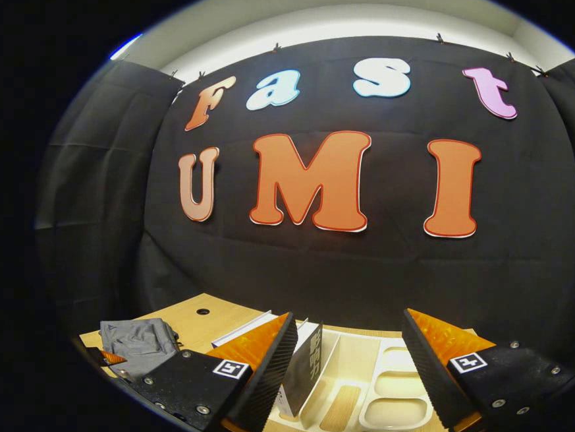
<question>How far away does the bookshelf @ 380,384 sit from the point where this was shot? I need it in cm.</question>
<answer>Roughly 19.3 cm.</answer>
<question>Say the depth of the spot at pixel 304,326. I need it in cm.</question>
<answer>Roughly 32.0 cm.</answer>
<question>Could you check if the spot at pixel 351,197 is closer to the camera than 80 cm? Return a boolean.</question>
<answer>True</answer>
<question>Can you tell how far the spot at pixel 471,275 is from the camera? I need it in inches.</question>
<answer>Roughly 16.3 in.</answer>
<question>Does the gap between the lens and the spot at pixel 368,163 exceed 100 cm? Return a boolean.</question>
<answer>False</answer>
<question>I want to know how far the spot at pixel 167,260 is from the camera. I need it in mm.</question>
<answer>Roughly 1021 mm.</answer>
